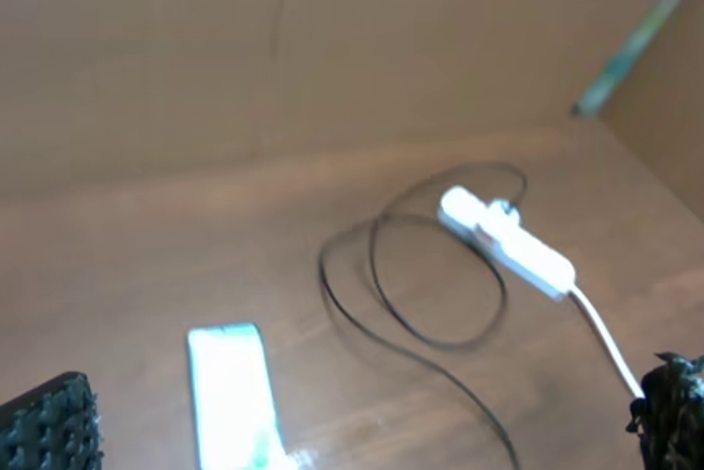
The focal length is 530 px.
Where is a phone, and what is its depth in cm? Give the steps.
Pixel: (244, 462)
Edges: (195, 414), (273, 406)
Size in pixels = √((273 − 195)² + (414 − 406)²) = 78 px
Real size ≈ 7.5 cm
Depth = focal length × real size ÷ size in pixels = 530 × 7.5 ÷ 78 = 51.0 cm
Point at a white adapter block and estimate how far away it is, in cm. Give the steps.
Pixel: (485, 225)
Edges: (444, 195), (574, 280)
Size in pixels = √((574 − 444)² + (280 − 195)²) = 155 px
Real size ≈ 21.2 cm
Depth = focal length × real size ÷ size in pixels = 530 × 21.2 ÷ 155 = 72.5 cm
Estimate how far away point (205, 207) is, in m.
0.676
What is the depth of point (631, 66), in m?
1.010
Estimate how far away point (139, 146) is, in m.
0.647
